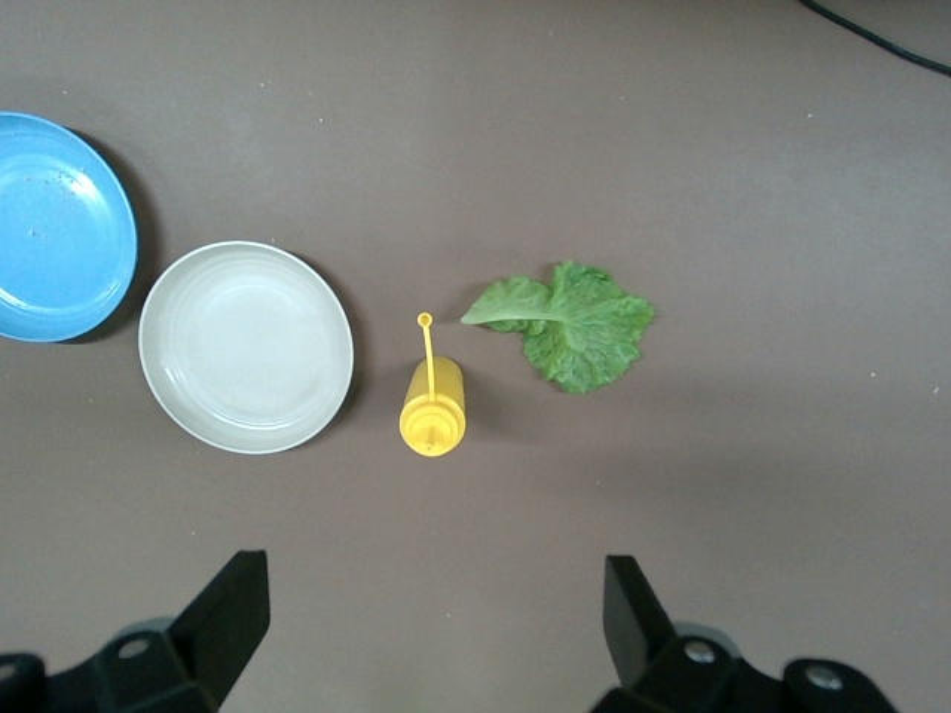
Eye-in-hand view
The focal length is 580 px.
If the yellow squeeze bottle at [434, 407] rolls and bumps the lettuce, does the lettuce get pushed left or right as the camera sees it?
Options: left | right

right

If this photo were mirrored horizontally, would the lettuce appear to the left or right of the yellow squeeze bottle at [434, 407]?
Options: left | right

left

